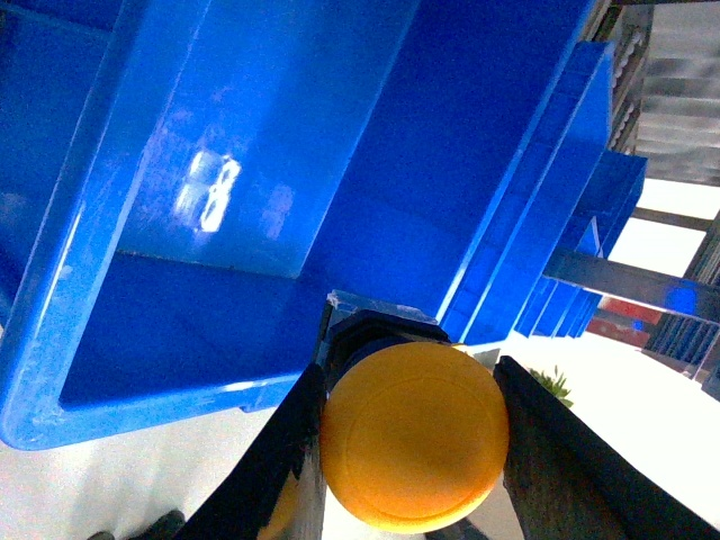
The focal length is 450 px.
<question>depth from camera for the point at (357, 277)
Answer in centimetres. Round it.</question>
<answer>About 48cm.</answer>
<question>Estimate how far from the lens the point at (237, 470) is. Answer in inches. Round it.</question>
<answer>About 3in.</answer>
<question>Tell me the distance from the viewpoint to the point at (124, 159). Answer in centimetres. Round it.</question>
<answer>About 13cm.</answer>
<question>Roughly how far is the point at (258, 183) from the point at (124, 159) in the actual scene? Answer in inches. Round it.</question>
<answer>About 11in.</answer>
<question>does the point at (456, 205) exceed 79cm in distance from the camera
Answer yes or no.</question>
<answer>No.</answer>
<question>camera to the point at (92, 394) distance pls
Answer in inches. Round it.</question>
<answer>About 7in.</answer>
